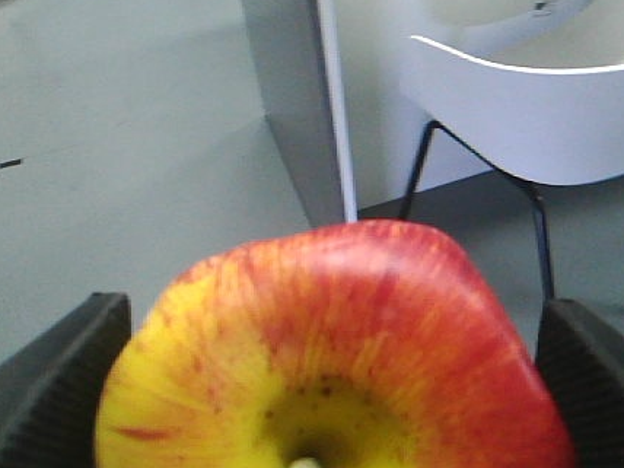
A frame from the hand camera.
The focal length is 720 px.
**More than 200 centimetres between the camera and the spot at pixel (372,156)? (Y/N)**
N

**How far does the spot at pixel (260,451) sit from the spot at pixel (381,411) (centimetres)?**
My estimate is 1.7 centimetres.

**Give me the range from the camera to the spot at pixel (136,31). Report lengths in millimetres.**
Approximately 2466 millimetres.

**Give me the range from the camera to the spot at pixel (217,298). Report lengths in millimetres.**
That's 105 millimetres.

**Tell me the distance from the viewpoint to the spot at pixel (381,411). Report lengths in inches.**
Roughly 4.1 inches.

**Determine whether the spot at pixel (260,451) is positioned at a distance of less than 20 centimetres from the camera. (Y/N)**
Y

